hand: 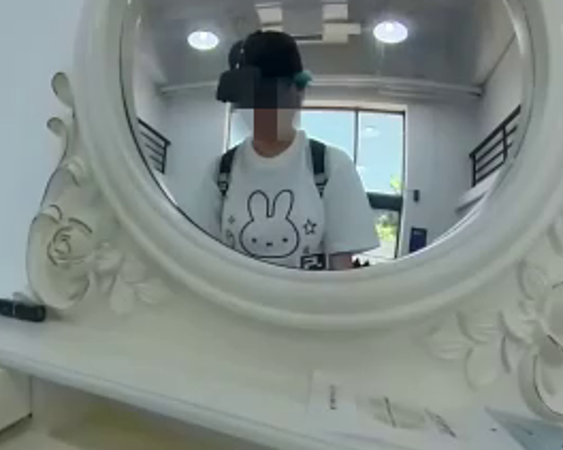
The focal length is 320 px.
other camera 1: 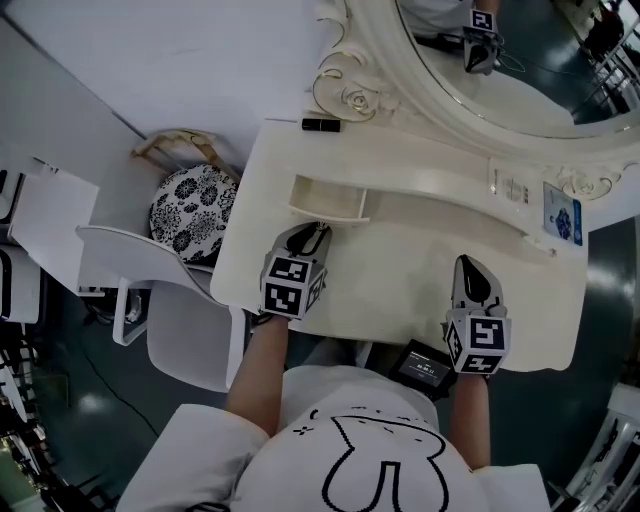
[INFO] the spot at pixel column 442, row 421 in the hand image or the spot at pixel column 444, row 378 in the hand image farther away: The spot at pixel column 444, row 378 in the hand image.
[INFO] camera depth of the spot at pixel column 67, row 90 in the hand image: 33.8 cm.
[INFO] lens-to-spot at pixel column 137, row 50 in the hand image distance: 37.6 cm.
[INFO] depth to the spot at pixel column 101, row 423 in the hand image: 23.7 cm.
